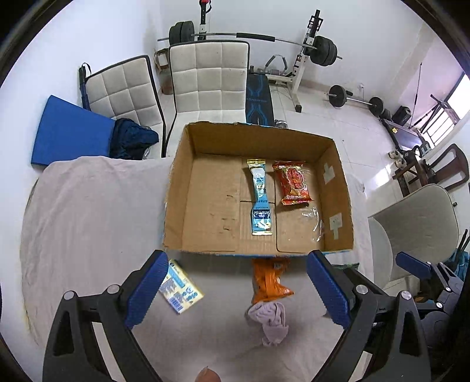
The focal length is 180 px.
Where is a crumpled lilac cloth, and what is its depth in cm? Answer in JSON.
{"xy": [272, 322], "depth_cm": 27.9}
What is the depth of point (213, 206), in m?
0.385
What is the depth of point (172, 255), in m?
0.346
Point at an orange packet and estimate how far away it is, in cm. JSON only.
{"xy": [269, 281], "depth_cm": 31.3}
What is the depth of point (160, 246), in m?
0.350
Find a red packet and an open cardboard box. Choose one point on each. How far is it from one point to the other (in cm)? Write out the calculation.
Red packet: at (294, 182), depth ≈ 38.6 cm
Open cardboard box: at (176, 188), depth ≈ 31.8 cm
Difference in the image plane ≈ 23.8 cm
Depth difference = 38.6 - 31.8 = 6.8 cm
Total distance = √(difference in the image plane² + depth difference²) = √(23.8² + 6.8²) = 24.8 cm
